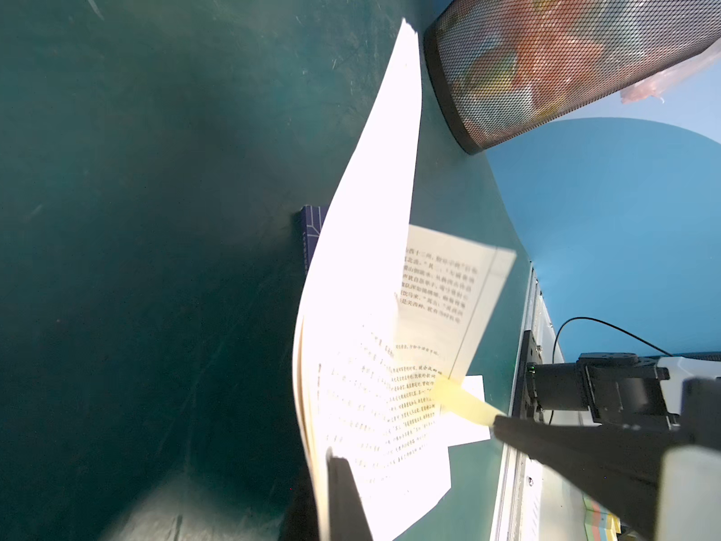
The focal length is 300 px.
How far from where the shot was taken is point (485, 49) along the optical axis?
0.353 metres

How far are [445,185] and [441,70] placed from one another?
0.453 feet

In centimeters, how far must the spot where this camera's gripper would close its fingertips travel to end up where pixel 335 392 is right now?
3.2

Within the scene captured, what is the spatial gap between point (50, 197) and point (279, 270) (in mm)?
91

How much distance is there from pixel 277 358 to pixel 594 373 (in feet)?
1.450

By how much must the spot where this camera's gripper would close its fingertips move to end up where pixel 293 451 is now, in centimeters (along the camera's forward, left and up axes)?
(4.9, 2.4, -3.0)

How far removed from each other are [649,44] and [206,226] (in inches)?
16.32

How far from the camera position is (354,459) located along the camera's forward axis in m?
0.155

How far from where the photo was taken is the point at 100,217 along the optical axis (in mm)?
101

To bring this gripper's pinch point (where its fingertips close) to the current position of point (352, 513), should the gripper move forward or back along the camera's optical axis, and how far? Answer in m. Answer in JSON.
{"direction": "back", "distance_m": 0.025}

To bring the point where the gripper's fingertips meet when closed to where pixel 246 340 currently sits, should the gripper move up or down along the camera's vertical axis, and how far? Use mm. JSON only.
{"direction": "up", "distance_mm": 23}

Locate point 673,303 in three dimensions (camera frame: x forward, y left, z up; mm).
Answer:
(596, -556, -56)

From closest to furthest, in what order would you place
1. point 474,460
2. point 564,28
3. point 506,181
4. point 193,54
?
point 193,54 → point 474,460 → point 564,28 → point 506,181

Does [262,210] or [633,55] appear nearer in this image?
[262,210]

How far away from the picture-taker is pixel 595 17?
305 millimetres

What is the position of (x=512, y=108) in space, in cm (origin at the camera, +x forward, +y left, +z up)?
(38.0, -17.6, 17.7)

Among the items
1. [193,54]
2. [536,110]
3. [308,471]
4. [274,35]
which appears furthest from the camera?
[536,110]

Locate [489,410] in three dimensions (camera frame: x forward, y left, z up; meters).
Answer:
(0.225, -0.091, -0.095)

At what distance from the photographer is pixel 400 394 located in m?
0.205

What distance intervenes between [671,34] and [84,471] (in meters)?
0.491

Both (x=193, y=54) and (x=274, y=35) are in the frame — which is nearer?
(x=193, y=54)

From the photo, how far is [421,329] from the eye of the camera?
0.692ft

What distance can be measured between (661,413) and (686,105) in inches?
14.17

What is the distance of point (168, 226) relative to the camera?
11.8 centimetres

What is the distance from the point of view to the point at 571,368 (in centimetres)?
44.3

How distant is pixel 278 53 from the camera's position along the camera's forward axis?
0.187m

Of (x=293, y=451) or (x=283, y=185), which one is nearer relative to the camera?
(x=293, y=451)
